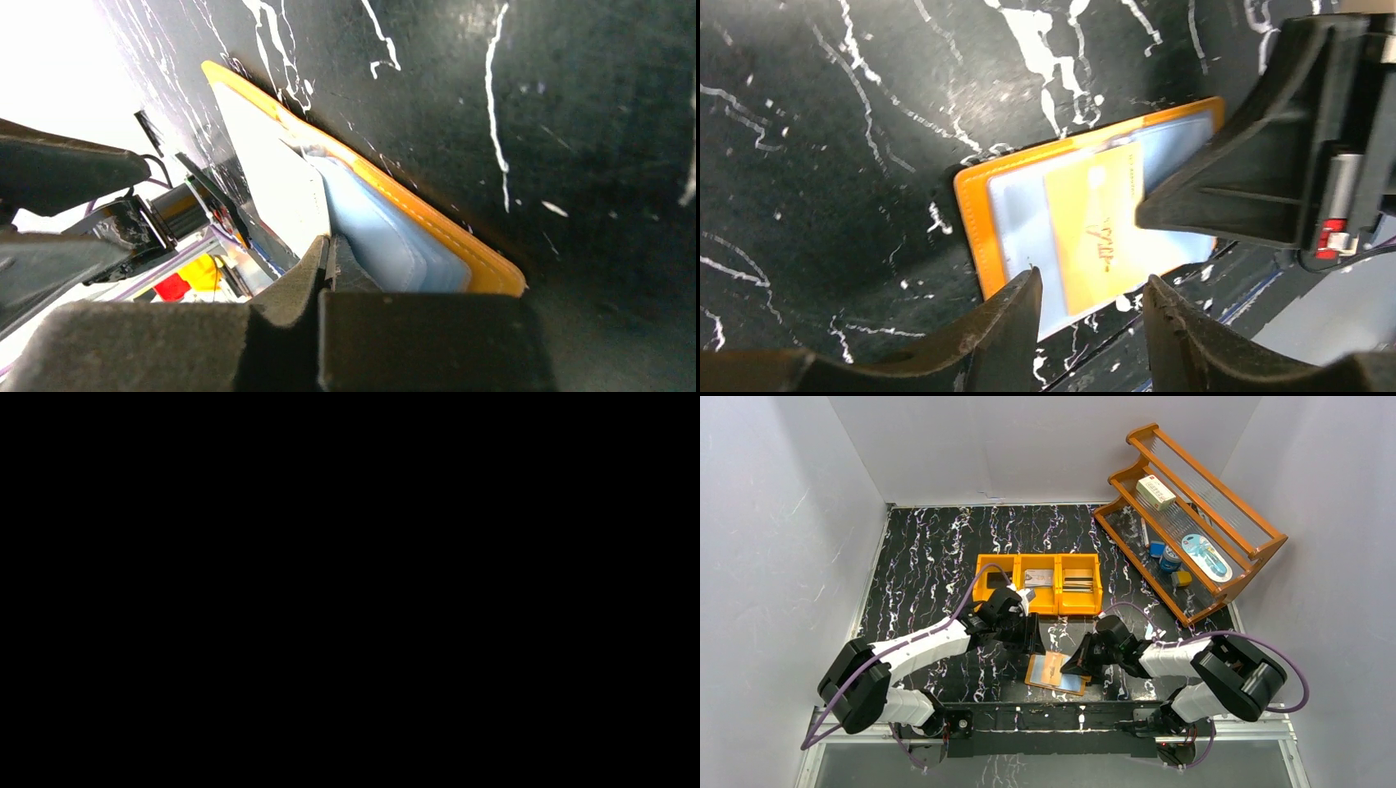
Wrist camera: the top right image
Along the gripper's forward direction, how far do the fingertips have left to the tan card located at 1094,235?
around 5.3 centimetres
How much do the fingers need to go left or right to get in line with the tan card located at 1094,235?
right by 0.2 centimetres
